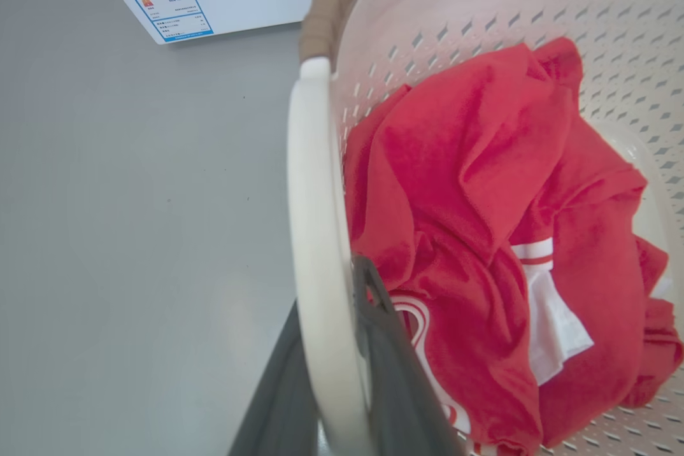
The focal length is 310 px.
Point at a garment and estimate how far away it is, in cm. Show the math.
Pixel: (494, 192)
Endpoints: (427, 78), (601, 411)
Span in the image = √((601 − 427)² + (411 − 78)²) = 376 px
True span ≈ 19.7 cm
Depth = focal length × true span / span in the image = 310 × 19.7 / 376 = 16.2 cm
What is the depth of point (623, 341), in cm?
15.6
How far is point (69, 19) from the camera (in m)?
0.375
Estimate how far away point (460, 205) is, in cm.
15.8
